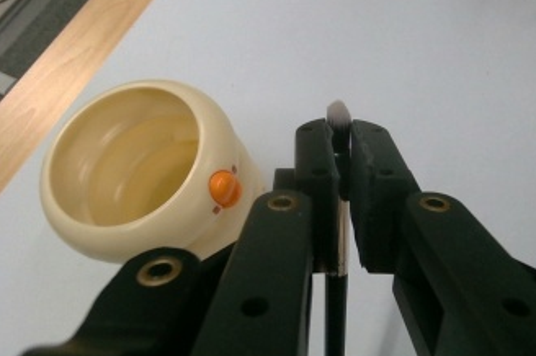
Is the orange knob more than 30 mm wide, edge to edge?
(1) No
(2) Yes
1
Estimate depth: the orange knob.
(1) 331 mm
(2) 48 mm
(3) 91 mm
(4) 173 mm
4
